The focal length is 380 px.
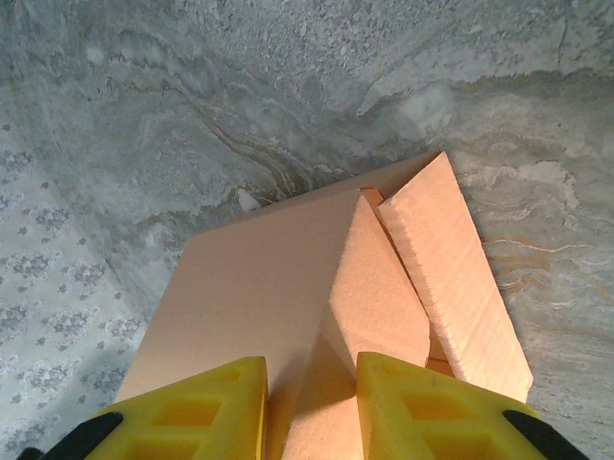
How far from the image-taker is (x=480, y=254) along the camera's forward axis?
136 mm

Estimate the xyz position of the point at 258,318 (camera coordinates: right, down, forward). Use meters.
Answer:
(-0.016, 0.029, 0.123)

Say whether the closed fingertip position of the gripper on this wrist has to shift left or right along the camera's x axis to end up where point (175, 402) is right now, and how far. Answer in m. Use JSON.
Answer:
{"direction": "left", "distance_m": 0.026}

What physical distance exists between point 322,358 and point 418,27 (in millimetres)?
104

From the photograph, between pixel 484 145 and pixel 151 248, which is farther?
pixel 151 248

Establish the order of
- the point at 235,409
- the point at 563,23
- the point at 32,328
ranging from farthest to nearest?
the point at 32,328
the point at 563,23
the point at 235,409

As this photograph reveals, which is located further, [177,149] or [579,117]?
[177,149]

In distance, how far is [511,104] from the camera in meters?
0.110

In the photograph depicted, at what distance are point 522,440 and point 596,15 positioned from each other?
0.096 m

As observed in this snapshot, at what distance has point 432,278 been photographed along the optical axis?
121 mm

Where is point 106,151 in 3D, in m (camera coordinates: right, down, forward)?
(-0.204, -0.079, 0.376)

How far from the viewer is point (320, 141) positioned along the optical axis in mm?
169

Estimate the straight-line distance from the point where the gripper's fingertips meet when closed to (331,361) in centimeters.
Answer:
0.6

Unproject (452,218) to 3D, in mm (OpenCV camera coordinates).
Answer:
(50, -4, 130)

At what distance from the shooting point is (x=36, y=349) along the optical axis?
0.597 m

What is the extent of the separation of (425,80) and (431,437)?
10.7 cm

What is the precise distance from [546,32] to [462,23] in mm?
22

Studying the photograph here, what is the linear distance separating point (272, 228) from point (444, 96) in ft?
0.262

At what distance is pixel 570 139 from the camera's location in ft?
0.341

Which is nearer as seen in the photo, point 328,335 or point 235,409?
point 235,409

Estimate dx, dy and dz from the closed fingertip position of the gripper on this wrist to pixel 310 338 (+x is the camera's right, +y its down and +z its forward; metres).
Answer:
(-0.001, -0.007, 0.004)

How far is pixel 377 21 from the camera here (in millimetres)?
125

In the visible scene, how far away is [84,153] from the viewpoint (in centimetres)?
42.9

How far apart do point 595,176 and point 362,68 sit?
0.082 metres

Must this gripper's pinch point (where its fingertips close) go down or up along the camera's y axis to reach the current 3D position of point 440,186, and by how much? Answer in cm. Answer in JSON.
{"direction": "up", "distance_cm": 5.0}

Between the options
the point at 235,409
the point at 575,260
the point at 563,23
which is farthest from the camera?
the point at 575,260

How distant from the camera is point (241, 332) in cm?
12.6
